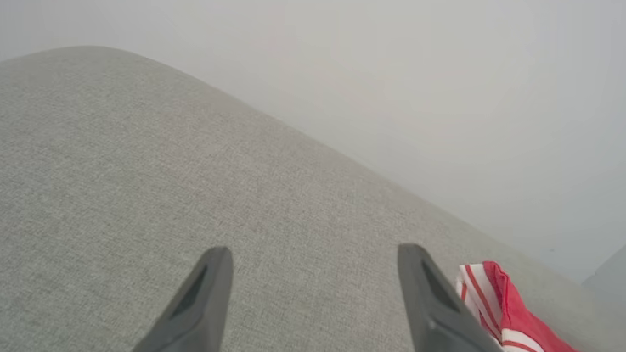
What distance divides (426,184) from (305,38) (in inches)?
11.94

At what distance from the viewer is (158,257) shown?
0.234 metres

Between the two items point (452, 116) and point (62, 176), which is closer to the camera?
point (62, 176)

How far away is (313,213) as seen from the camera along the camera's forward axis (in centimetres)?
31.8

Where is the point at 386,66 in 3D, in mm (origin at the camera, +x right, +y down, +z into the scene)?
(108, -162, 617)

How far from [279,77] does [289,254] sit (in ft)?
1.455

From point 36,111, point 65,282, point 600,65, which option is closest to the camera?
point 65,282

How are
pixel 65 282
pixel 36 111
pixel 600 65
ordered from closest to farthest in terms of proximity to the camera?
pixel 65 282 < pixel 36 111 < pixel 600 65

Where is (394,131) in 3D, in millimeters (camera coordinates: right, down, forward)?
(128, -70, 661)

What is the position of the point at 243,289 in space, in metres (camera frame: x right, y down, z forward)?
(-0.040, 0.065, 0.237)

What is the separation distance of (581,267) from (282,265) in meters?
0.673

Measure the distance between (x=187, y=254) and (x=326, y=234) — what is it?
4.02 inches

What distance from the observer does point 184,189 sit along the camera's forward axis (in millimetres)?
286

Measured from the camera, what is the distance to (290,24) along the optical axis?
0.620 metres

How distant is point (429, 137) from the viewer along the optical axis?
655 millimetres

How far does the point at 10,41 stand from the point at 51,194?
27.42 inches

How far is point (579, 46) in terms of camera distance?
0.547 metres

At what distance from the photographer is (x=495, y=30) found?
559mm

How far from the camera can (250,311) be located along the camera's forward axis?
22.7cm

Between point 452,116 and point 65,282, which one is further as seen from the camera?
point 452,116

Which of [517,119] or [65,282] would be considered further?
[517,119]

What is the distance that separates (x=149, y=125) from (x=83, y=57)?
0.122 meters

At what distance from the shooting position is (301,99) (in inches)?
26.36
